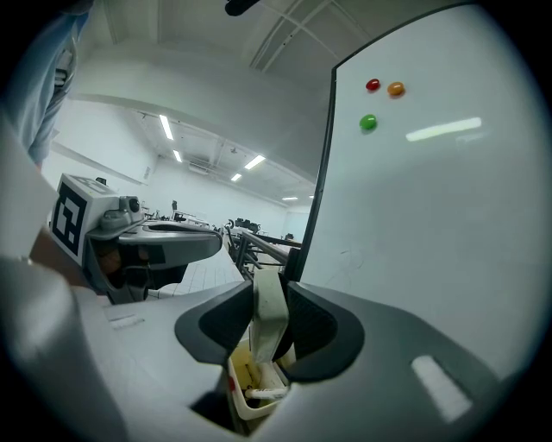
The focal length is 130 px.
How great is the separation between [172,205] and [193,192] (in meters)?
1.029

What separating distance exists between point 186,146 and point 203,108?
3.996 metres

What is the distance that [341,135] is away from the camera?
8.17 inches

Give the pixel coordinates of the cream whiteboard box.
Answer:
(250,396)

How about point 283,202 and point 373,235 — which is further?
point 283,202

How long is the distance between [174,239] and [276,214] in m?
5.714

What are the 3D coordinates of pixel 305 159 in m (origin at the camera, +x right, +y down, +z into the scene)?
(0.499, -0.988, 2.021)

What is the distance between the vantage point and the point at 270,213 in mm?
5738

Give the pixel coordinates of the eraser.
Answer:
[269, 317]

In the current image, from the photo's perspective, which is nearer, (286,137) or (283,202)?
(286,137)

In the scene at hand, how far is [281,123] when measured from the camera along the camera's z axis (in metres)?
1.753

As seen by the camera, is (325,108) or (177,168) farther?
(177,168)

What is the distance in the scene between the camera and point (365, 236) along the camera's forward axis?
141mm

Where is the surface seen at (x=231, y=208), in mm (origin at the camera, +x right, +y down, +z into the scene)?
(-1850, -442, 5323)

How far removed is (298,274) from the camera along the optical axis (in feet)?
0.727

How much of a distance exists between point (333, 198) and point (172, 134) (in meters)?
4.343

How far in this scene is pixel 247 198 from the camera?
545.7 cm

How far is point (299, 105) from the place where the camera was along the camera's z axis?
71.68 inches

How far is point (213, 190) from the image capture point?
5.115m
